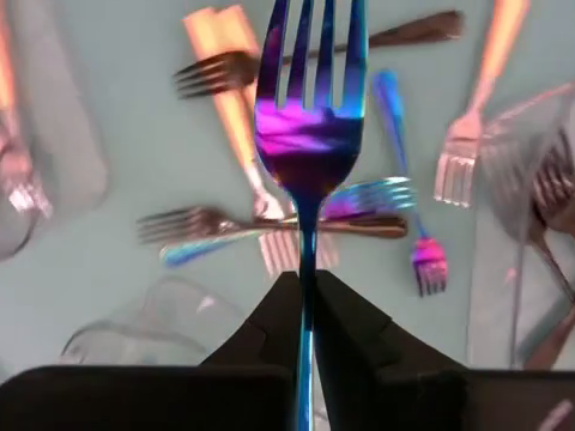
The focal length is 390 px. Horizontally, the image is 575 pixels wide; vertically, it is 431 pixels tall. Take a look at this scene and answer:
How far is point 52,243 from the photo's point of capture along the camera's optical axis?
32.0 centimetres

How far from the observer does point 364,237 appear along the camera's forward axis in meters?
0.304

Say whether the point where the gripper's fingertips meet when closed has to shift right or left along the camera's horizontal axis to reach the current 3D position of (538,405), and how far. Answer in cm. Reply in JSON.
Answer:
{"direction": "right", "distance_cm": 1.9}

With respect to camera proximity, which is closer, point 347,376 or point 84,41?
point 347,376

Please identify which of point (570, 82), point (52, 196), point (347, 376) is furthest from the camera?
point (52, 196)

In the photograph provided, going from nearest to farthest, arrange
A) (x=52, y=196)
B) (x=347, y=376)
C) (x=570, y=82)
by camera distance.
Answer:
(x=347, y=376), (x=570, y=82), (x=52, y=196)

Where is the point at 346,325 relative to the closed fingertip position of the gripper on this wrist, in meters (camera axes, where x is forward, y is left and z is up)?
(-0.037, -0.007, 0.000)

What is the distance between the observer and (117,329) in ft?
1.094

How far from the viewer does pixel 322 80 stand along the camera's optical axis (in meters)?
0.093

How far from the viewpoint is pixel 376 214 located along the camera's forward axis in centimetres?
29.6

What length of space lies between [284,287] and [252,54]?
0.222 metres

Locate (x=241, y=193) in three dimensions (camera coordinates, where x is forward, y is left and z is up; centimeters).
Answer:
(30.2, 3.6, 1.7)

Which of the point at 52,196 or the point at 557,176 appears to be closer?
the point at 557,176

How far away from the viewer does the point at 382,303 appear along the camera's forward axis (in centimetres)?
31.6

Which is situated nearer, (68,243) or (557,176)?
(557,176)

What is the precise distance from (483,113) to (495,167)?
0.040 meters

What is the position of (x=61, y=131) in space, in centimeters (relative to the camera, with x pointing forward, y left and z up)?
(29.8, 18.0, 6.7)

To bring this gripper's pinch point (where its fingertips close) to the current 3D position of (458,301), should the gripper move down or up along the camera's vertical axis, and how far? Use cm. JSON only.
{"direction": "down", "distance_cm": 4.8}

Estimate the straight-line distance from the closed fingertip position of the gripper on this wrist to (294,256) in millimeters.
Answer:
201

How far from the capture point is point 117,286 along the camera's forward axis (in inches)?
12.80

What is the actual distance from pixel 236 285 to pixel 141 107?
16.0 cm

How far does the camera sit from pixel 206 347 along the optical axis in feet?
1.090

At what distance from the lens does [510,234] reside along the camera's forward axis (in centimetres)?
29.7

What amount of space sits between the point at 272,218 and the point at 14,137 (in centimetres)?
21.6

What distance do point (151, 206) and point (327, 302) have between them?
0.255 m

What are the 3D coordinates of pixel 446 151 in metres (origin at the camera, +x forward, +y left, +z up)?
(0.287, -0.115, 0.046)

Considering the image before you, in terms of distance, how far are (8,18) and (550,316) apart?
1.558 ft
